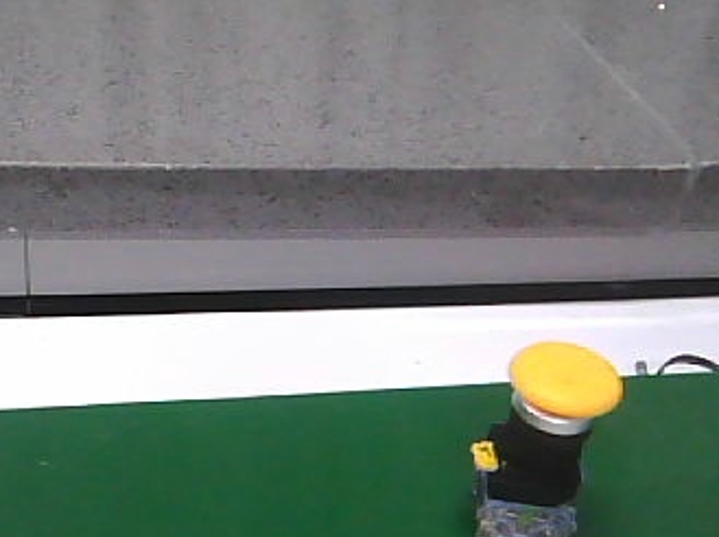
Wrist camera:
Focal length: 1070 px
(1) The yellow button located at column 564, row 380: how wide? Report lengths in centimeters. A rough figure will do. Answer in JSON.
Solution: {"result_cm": 4}
